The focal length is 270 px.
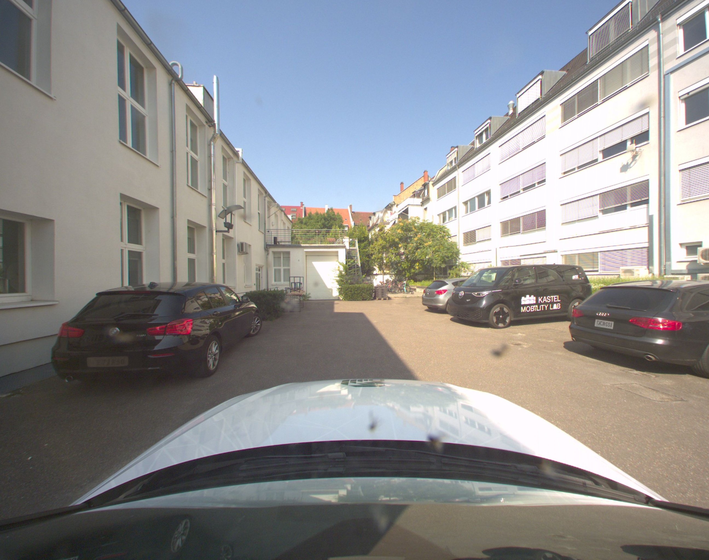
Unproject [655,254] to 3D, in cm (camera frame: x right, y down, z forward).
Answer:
(1337, -107, 1197)

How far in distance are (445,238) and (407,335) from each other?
69.7 ft

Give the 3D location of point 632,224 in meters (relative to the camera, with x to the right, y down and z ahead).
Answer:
(13.33, -2.61, 12.98)

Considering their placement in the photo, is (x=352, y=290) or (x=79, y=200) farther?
(x=352, y=290)

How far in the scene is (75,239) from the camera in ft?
16.8

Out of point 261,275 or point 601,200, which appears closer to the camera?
point 601,200

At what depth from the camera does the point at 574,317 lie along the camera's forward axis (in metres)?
5.13

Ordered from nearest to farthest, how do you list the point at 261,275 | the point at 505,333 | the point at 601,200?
the point at 505,333
the point at 601,200
the point at 261,275

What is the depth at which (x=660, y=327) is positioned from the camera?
4.15 meters

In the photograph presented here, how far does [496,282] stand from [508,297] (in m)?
0.54

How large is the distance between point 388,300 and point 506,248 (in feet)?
35.6

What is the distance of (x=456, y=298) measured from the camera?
348 inches

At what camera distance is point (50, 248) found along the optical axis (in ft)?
15.8

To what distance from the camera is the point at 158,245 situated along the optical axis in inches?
298

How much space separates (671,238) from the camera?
37.4 feet

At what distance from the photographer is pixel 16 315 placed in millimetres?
4156

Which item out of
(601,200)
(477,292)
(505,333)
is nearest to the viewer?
(505,333)

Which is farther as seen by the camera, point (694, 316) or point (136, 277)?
point (136, 277)

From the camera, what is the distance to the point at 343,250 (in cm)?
1962

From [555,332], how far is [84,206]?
11.3m

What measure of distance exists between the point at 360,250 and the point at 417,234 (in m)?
7.27

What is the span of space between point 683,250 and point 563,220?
5.73 m

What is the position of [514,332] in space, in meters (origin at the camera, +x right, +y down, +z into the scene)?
(4.18, 1.45, 7.16)
